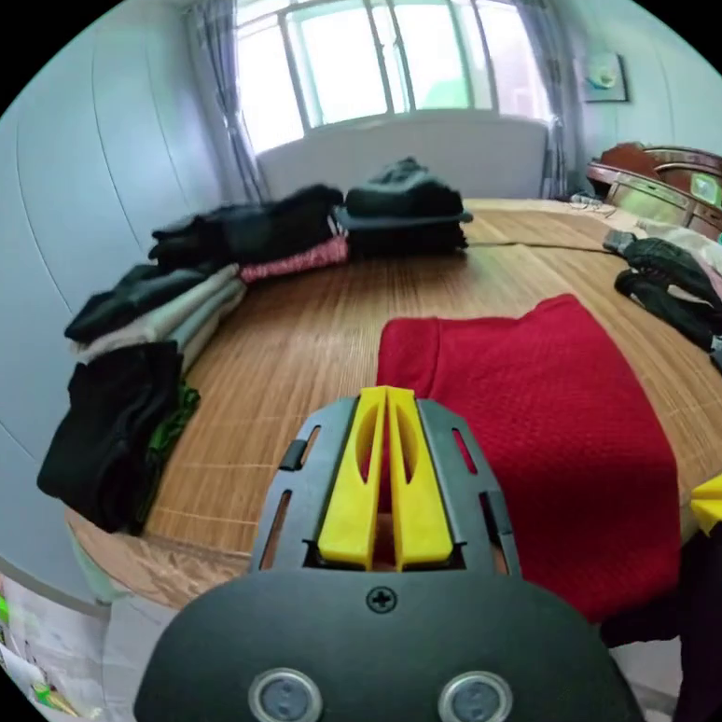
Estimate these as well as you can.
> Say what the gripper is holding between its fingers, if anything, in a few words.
Nothing, its fingers are closed and empty.
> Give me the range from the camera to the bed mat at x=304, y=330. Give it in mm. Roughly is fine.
Close to 596 millimetres.
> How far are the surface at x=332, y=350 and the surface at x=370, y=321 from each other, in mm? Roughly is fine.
Somewhere around 112 millimetres.
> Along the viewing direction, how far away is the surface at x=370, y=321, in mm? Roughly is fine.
563 millimetres.
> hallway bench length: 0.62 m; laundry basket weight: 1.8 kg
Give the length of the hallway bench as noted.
0.62 m
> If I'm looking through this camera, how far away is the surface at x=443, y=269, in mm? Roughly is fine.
About 716 millimetres.
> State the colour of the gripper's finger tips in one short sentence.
The gripper's finger tips are yellow.
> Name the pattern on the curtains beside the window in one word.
Plaid
